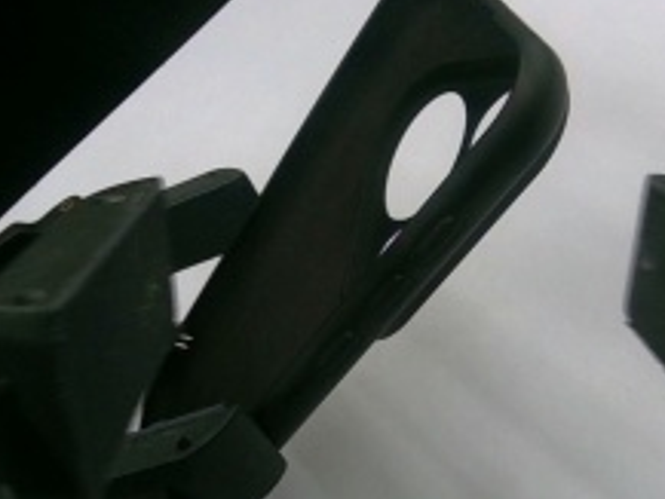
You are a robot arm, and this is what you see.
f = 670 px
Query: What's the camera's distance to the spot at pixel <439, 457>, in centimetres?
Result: 22.9 cm.
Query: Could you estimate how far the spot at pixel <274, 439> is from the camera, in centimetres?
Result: 13.7 cm.
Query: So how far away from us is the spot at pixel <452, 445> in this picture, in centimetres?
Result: 22.9 cm.
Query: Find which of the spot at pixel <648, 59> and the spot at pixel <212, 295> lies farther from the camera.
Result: The spot at pixel <648, 59>.
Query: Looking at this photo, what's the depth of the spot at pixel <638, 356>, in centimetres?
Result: 21.4 cm.
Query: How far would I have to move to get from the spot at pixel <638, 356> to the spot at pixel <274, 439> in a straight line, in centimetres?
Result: 13.6 cm.
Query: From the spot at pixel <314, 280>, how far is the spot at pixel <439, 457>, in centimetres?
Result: 9.7 cm.
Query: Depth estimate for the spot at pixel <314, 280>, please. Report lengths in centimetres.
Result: 16.7 cm.
